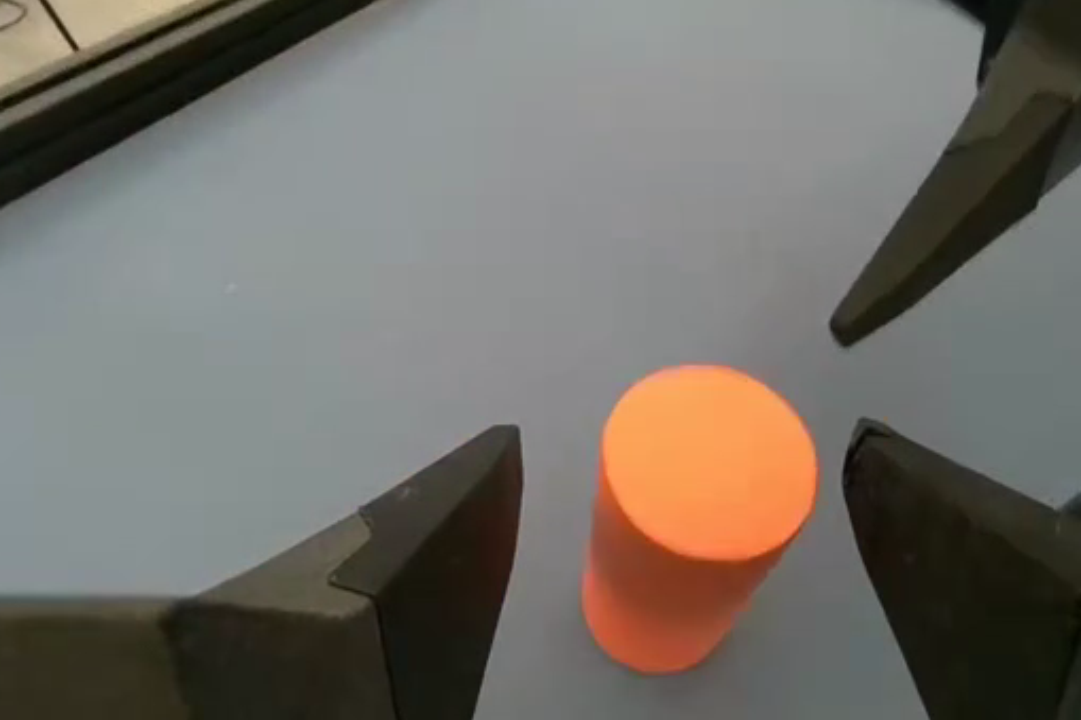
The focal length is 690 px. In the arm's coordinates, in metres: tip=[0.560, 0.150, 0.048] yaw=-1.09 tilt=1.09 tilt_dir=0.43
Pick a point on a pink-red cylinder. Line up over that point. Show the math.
Pink-red cylinder: pixel (701, 498)
Spot straight below the gripper: (680, 466)
Error right in the image ~ 0.000 m
Error up in the image ~ -0.013 m
Image right, in the arm's axes = (cos(yaw), sin(yaw)) = (cos(-1.09), sin(-1.09)) = (0.462, -0.887)
Image up, in the arm's axes = (-sin(yaw), cos(yaw)) = (0.887, 0.462)
Move = error right * image right + error up * image up = 0.000 * (0.462, -0.887) + (-0.013) * (0.887, 0.462) = (-0.012, -0.006) m
New position = tip + move = (0.560, 0.150) + (-0.012, -0.006) = (0.548, 0.144) m
Length of the move = sqrt((-0.012)**2 + (-0.006)**2) = 0.013 m
Lined up before moving (within 0.02 m)? 0.013 < 0.02, so yes
